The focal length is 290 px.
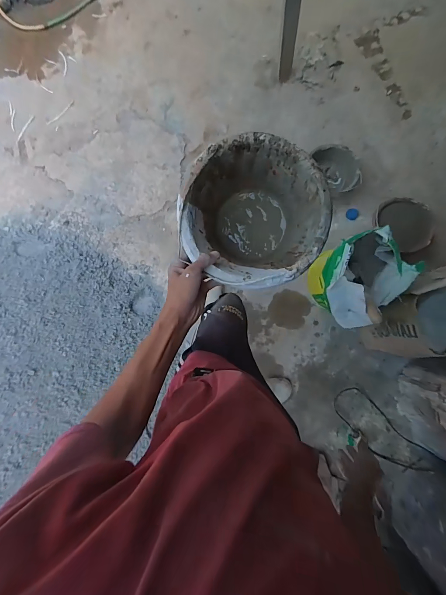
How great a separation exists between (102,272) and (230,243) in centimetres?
104.2

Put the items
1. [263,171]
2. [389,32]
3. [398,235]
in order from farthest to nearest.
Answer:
[389,32], [398,235], [263,171]

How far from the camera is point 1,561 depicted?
0.165 metres

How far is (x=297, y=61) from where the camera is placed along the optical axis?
144.0cm

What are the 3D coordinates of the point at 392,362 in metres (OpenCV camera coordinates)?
(0.761, 0.282, 1.342)

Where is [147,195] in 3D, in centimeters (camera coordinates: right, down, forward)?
(-39.5, -54.2, 148.2)

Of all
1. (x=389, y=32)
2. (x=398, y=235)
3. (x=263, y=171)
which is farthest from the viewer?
(x=389, y=32)

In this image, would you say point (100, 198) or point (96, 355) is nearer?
point (96, 355)

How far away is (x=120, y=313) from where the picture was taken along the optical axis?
1391 mm

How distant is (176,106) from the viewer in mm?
1477

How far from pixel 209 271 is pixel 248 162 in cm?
21.6

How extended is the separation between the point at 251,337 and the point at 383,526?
2.922ft

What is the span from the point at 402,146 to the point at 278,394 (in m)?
1.332

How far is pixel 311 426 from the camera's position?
1361mm

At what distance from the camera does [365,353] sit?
4.372ft

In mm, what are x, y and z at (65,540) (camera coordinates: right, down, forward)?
(-94, 143, 188)

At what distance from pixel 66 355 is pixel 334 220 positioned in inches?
53.76

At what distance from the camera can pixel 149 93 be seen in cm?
149.2

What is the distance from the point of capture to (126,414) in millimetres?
413

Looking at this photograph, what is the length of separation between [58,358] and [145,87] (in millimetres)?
1451

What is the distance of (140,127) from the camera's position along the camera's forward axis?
58.92 inches

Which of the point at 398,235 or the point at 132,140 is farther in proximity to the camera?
the point at 132,140

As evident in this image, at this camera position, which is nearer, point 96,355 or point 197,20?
point 96,355
